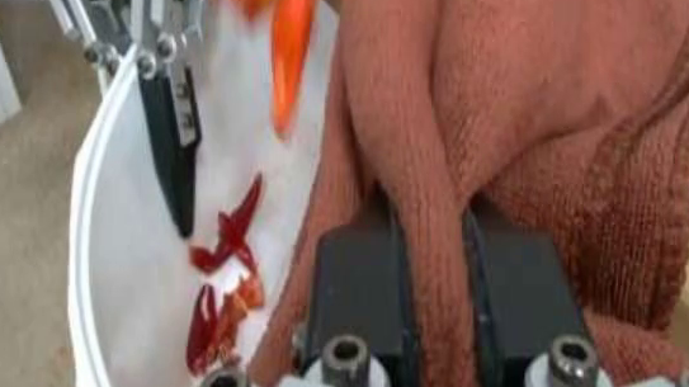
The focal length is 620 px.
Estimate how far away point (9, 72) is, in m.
1.17
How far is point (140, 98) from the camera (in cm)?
27.4
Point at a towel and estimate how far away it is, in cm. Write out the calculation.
Position in the image: (529, 59)
Edges: (322, 155), (688, 247)
Size in the image = sqrt((688 - 322)^2 + (247 - 155)^2) = 377 px
Real size: about 7.9 cm
Depth = focal length * real size / size in the image = 620 * 7.9 / 377 = 13.0 cm
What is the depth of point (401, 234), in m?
0.11
